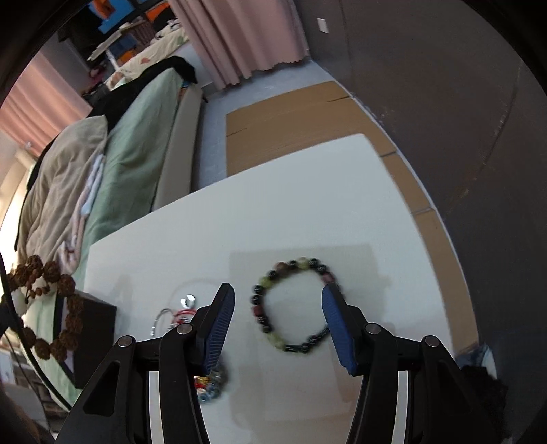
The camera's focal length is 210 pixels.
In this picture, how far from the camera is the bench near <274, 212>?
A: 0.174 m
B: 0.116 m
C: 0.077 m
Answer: A
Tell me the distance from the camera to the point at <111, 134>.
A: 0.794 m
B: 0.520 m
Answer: B
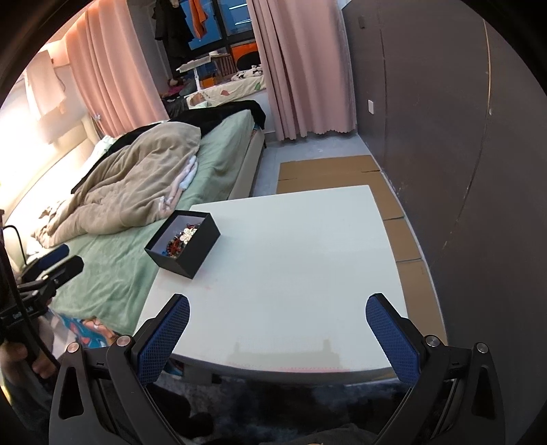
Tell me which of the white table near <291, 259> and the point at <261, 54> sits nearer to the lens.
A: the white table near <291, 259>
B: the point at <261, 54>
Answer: A
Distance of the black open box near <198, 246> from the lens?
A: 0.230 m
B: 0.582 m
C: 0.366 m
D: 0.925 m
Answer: C
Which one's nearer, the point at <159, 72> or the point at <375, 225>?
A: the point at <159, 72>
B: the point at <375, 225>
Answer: B
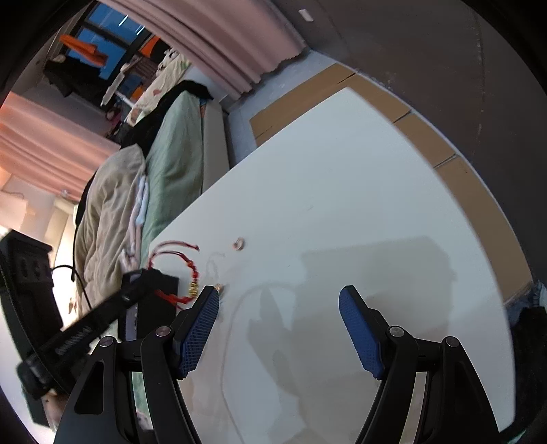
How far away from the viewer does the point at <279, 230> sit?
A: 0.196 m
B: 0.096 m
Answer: A
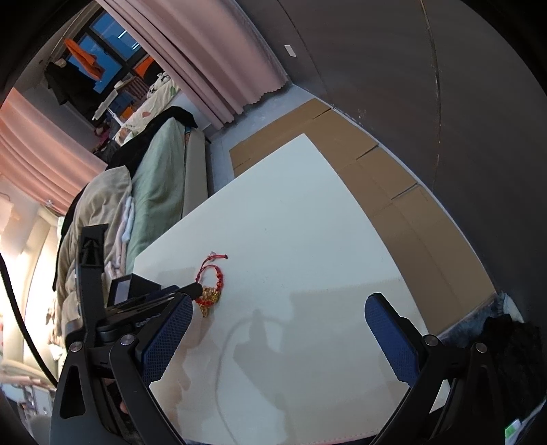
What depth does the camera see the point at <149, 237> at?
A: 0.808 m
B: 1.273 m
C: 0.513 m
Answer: C
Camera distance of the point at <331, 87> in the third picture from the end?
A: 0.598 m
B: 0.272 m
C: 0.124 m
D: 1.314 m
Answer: D
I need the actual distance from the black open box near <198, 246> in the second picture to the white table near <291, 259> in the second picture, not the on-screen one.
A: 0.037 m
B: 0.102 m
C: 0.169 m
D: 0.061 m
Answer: C
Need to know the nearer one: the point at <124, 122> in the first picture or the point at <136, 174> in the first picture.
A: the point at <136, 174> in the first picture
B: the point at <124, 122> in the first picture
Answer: A
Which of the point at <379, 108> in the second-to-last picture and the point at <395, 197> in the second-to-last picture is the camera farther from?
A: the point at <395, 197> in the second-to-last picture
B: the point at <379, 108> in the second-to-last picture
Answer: B
